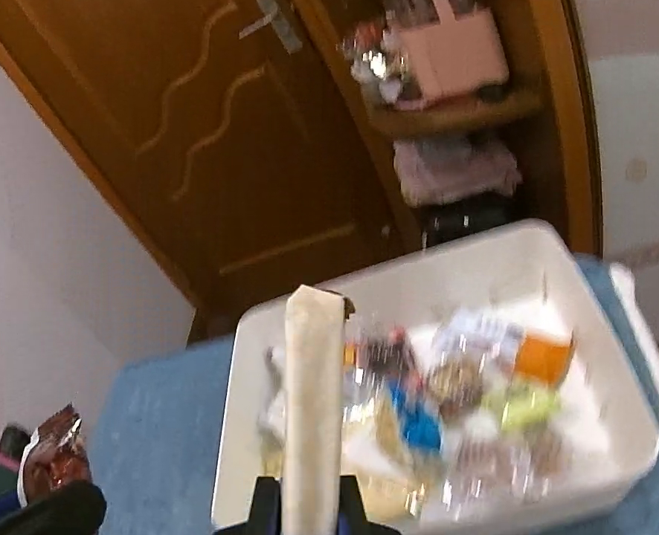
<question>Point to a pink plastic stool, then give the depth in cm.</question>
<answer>I don't see the pink plastic stool anywhere in the frame.</answer>
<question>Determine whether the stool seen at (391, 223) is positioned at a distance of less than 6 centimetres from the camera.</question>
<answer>I can't tell, because I don't see any stool.</answer>
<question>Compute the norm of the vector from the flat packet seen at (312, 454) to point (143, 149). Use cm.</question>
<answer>Around 142.5 centimetres.</answer>
